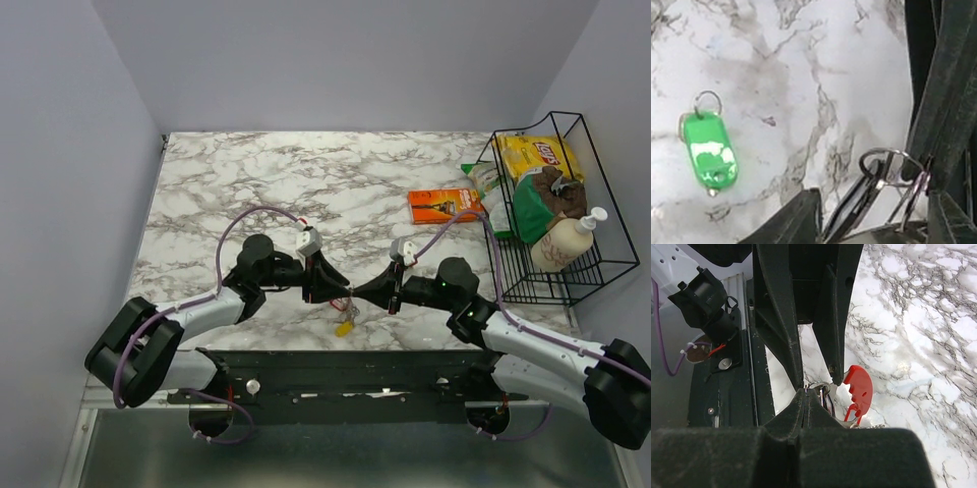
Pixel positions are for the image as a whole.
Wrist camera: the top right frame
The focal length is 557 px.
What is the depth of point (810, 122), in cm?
35.1
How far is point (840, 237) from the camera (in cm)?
15.1
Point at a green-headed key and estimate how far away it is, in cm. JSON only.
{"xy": [711, 152], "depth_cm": 30.5}
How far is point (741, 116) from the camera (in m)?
0.33
